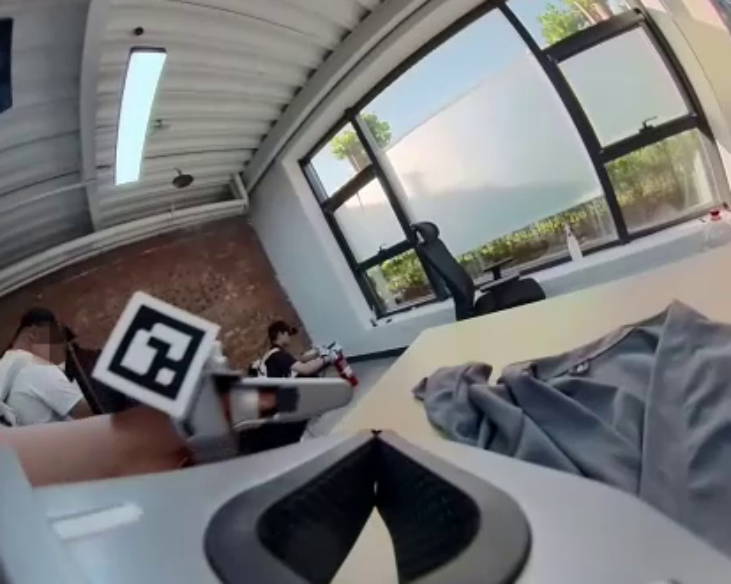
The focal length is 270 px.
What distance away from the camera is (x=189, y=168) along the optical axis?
244.6 centimetres

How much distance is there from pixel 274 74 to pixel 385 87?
990 millimetres

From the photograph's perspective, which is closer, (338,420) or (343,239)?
(338,420)

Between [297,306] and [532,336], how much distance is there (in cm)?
335.9

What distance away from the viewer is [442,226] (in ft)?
7.722

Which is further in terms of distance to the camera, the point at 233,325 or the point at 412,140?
the point at 233,325

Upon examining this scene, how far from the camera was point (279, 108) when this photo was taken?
232.1cm

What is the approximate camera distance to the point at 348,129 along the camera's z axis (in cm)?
253.1

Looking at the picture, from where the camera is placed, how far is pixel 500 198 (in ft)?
6.433

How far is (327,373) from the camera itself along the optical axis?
319.9cm

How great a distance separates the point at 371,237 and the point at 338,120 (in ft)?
4.219

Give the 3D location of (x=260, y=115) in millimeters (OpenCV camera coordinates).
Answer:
(-1052, -1751, 2294)

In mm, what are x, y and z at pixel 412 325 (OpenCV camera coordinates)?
(461, 330, 2572)

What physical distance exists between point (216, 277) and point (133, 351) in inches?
132.32

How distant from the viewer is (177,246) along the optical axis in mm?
2795

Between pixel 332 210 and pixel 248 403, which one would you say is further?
pixel 332 210

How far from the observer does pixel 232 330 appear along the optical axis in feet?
9.791
